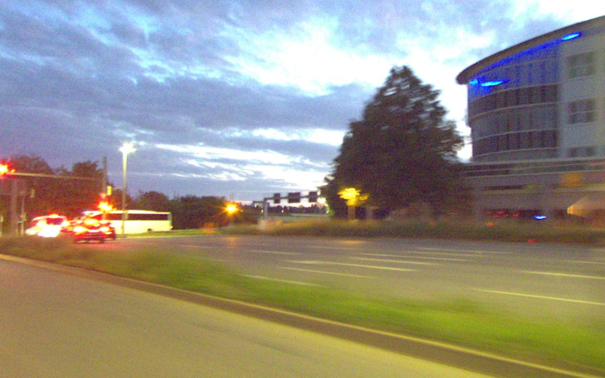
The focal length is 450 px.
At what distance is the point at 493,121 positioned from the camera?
39.7 meters

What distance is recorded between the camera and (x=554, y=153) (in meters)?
36.6

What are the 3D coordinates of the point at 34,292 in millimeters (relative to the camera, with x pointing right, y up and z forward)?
(-5091, -1938, 9077)

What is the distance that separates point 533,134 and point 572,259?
27632 millimetres

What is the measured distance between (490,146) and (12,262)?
36.9 m

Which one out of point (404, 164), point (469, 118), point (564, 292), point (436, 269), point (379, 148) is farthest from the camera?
point (469, 118)

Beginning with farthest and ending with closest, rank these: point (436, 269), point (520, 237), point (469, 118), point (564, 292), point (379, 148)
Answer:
1. point (469, 118)
2. point (379, 148)
3. point (520, 237)
4. point (436, 269)
5. point (564, 292)

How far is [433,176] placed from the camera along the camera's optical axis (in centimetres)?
3115

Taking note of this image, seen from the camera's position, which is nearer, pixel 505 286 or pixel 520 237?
pixel 505 286

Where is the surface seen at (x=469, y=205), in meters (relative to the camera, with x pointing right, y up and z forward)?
(12.00, -1.16, 31.34)

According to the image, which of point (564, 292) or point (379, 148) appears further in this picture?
point (379, 148)

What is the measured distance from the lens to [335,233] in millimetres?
29327

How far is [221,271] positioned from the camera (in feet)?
28.1

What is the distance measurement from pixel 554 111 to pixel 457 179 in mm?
12012

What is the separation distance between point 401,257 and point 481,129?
31.9m

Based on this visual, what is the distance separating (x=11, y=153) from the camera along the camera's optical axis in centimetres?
8408

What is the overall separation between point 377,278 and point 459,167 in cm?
2630

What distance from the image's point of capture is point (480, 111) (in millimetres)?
40816

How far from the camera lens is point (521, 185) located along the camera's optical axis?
3840cm

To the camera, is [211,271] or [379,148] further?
[379,148]

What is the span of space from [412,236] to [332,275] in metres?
15.0

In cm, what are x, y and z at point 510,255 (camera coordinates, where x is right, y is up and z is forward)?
(711, -219, 1474)

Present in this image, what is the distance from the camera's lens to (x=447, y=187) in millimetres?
30234
